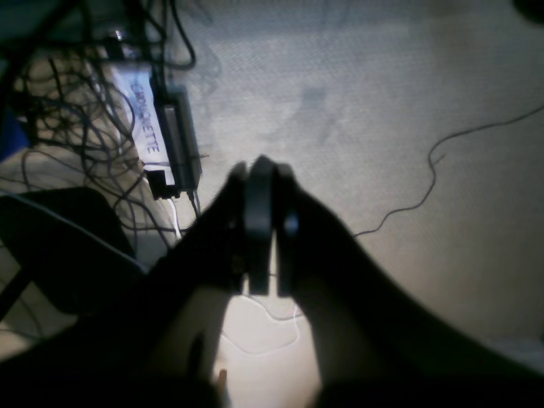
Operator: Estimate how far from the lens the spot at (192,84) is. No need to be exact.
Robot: Approx. 24 inches.
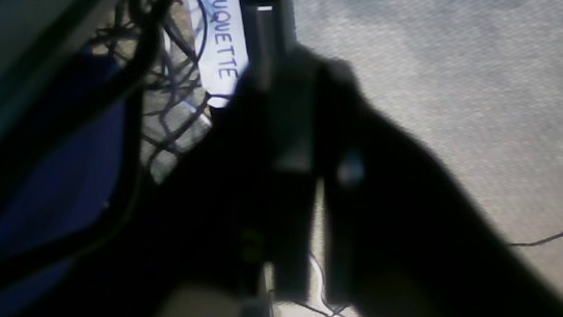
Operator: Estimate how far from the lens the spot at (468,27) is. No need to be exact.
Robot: Approx. 26 inches.
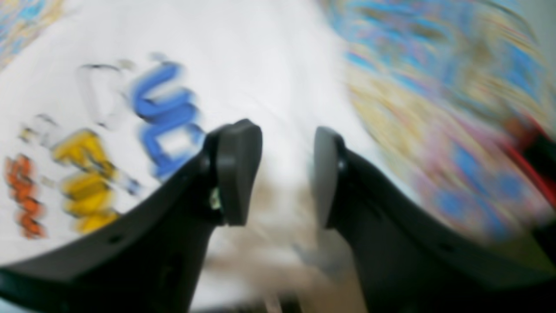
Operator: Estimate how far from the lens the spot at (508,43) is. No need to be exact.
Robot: Approx. 7 inches.
